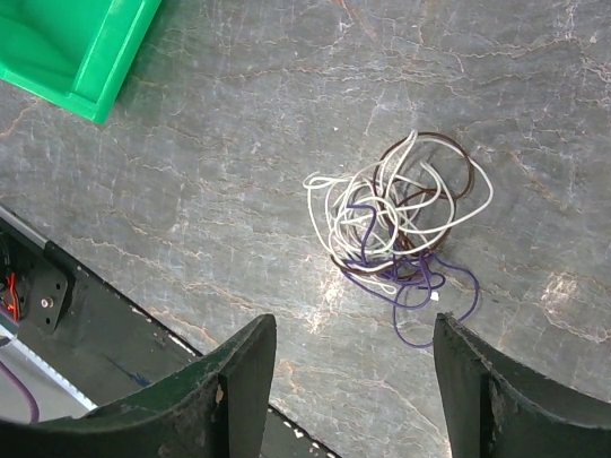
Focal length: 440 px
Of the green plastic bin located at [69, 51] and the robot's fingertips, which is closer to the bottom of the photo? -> the robot's fingertips
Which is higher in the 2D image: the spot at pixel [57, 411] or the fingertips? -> the fingertips
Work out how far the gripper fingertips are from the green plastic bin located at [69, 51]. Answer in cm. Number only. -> 40.6
